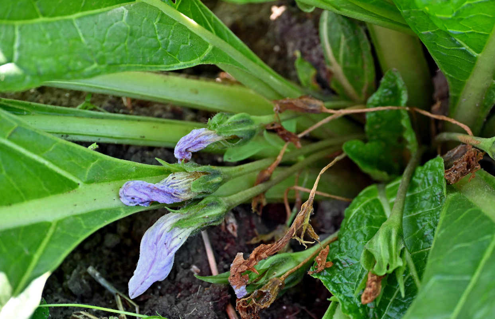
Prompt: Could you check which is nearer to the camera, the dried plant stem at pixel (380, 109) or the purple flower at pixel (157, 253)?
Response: the purple flower

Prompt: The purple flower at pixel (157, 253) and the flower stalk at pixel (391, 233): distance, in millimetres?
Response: ~61 mm

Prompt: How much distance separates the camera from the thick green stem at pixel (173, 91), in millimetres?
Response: ~206 mm

